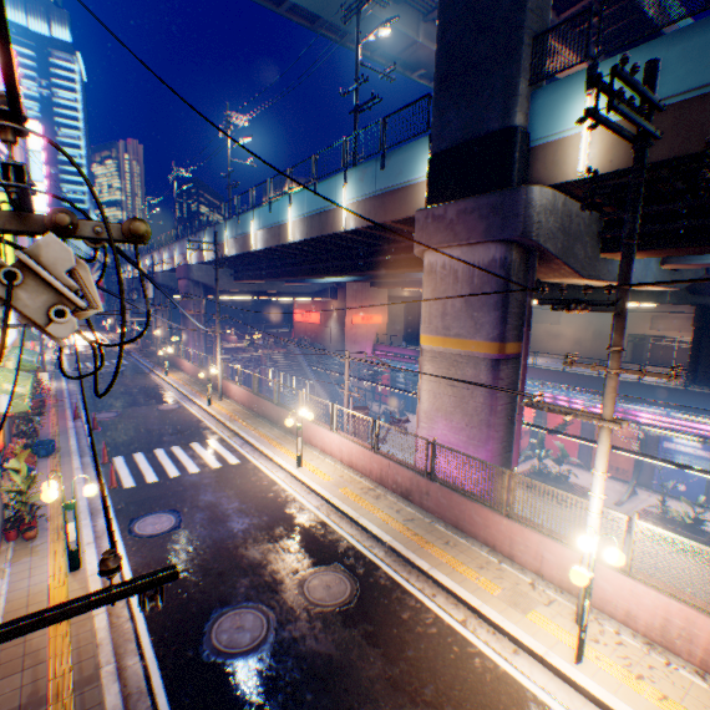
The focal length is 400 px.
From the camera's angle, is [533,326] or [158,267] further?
[533,326]

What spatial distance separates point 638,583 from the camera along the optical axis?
763 centimetres

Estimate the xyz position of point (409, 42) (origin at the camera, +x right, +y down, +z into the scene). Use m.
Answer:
(3.50, -20.49, 26.89)

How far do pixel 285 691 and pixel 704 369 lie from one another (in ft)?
126

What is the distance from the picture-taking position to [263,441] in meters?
17.4

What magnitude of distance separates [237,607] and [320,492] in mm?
4963

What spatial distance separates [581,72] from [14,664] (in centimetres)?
1696

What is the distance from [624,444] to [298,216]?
87.2ft

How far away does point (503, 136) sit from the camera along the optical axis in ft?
36.2

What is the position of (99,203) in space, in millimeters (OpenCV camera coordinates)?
(-1180, -694, 1814)

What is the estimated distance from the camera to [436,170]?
507 inches

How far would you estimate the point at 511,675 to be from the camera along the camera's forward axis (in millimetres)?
6907

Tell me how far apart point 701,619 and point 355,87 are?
20365mm

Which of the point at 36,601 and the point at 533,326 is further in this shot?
the point at 533,326

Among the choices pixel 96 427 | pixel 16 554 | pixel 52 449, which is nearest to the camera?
pixel 16 554

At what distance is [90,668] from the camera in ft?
21.1

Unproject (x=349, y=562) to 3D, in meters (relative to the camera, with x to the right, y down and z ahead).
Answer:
(-0.16, 5.16, 9.76)

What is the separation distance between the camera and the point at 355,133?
16.9 m

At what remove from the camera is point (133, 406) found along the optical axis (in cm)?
2305

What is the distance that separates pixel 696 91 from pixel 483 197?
4.57 m

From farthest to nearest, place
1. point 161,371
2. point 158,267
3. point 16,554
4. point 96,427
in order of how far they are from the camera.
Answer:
point 158,267 → point 161,371 → point 96,427 → point 16,554

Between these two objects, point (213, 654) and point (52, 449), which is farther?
point (52, 449)

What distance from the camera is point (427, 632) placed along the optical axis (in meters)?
7.76
